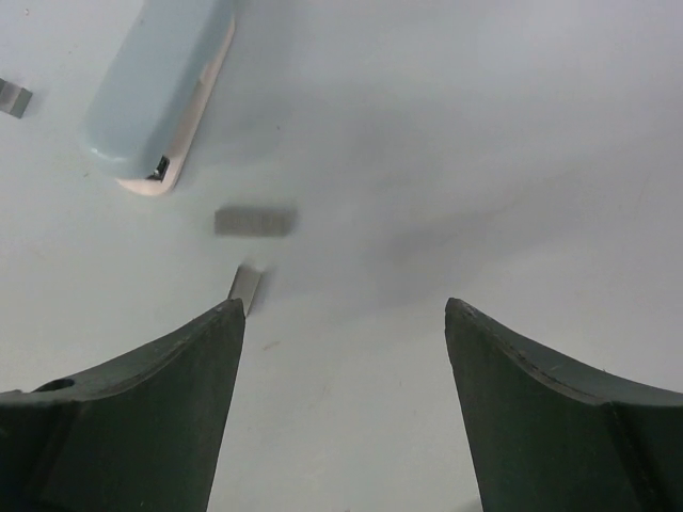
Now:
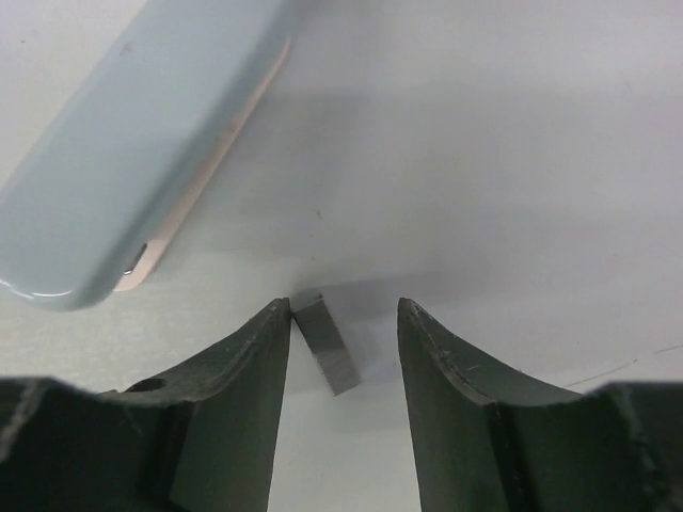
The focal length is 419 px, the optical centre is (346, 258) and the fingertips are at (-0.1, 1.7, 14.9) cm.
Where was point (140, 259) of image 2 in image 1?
[166, 171]
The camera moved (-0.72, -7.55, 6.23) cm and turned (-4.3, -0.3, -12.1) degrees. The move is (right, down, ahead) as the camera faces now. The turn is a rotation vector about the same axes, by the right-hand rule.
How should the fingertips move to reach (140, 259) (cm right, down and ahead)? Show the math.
In image 1: (166, 171)
Lens distortion: small
Corrected for the turn = (166, 171) rotated by (4.3, 0.3, 12.1) degrees = (191, 101)
Shift in y = 101 - 259 = -158 px
Pixels from centre = 101 - 258 = -157 px
Depth = (focal length * move down - pixels from centre * move ahead) / shift = (419 * (-7.55) - (-157) * 6.23) / (-158) = (-3163.45 - (-978.11)) / (-158) = -2185.34 / (-158) = 13.8 cm
Right of the camera = (x - centre x) * depth / focal length = (140 - 346) * 13.8 / 419 = -6.8 cm
Down from the camera = (y - centre y) * depth / focal length = (259 - 258) * 13.8 / 419 = 0.0 cm
From the fingertips = (right, down, depth) - fingertips = (-6.8, 0.0, 13.8) - (-0.1, 1.7, 14.9) = (-6.7, -1.7, -1.1) cm
Is that point where the fingertips would close? no
